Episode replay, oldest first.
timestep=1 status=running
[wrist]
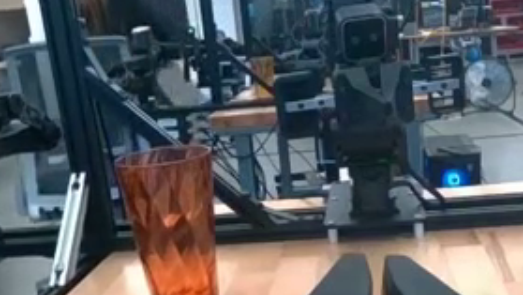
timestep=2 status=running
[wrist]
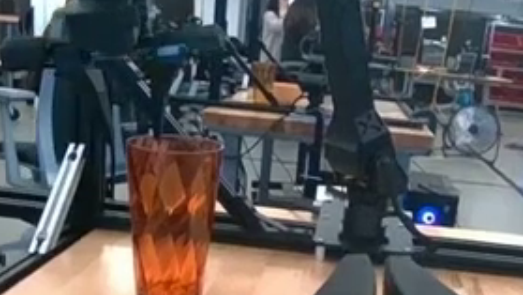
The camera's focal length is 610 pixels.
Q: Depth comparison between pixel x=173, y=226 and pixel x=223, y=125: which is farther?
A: Pixel x=223, y=125
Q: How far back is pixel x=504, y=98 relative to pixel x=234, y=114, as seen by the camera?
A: 2.975 meters
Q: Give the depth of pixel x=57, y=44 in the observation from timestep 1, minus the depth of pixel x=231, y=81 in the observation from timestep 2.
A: -1.650 meters
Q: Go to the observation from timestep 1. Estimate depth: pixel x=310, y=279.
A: 0.660 meters
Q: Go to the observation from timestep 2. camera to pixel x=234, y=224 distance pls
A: 0.822 meters
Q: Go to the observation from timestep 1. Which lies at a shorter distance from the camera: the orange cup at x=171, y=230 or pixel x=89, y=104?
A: The orange cup at x=171, y=230
